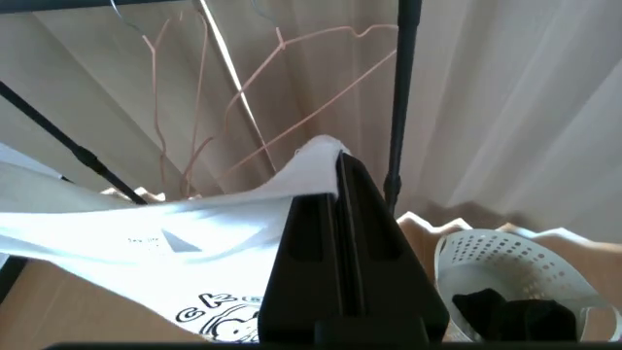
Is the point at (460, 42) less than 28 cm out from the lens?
Nope
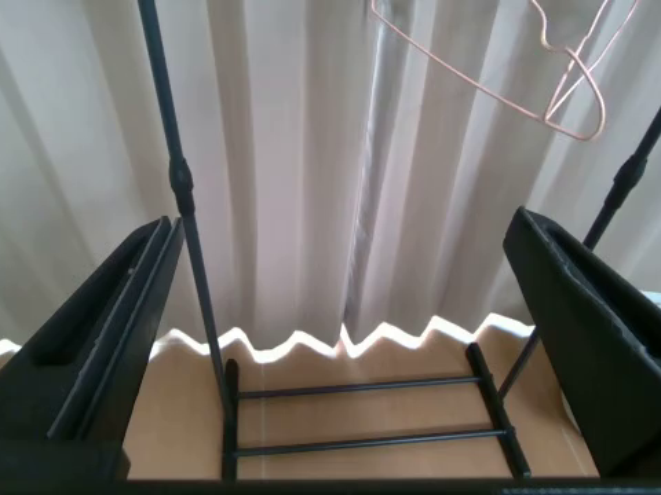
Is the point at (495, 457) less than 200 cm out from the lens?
Yep
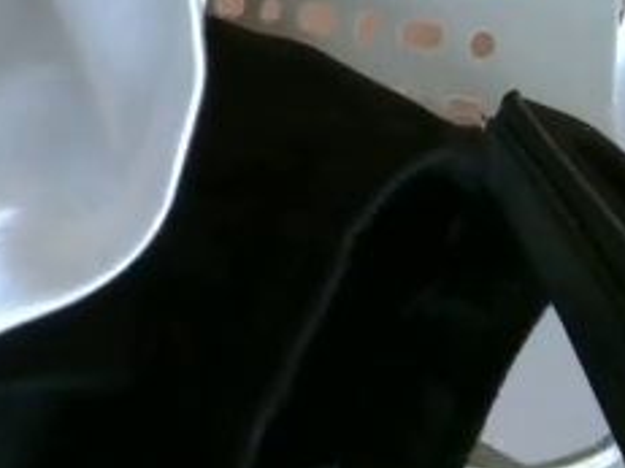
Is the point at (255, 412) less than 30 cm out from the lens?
Yep
